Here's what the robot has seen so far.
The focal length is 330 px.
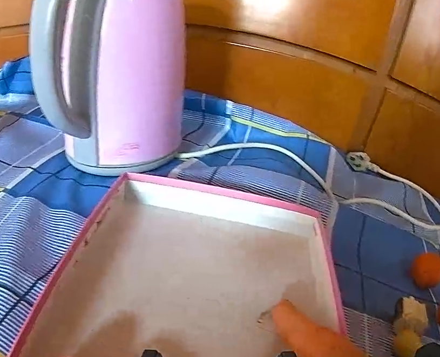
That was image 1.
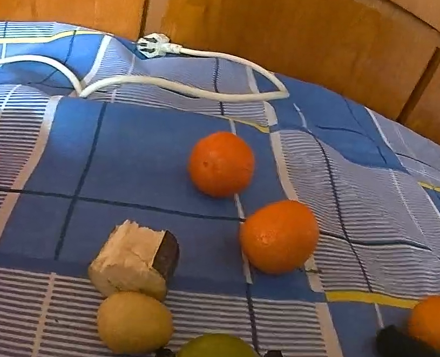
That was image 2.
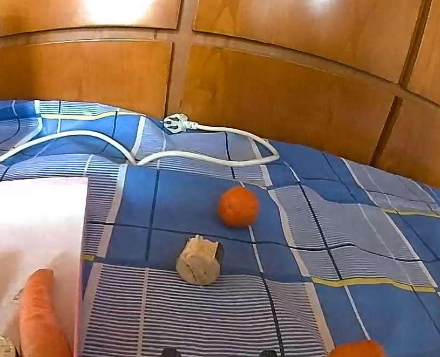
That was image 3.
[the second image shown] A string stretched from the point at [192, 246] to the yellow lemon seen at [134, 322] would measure 7 centimeters.
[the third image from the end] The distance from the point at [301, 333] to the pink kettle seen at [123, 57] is 28 centimeters.
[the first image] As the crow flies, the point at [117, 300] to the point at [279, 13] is 44 centimeters.
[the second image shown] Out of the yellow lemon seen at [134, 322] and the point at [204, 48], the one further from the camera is the point at [204, 48].
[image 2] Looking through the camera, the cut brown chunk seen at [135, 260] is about 12 centimeters away.
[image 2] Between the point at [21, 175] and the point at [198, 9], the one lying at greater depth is the point at [198, 9].
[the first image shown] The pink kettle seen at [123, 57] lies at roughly 30 centimeters from the camera.
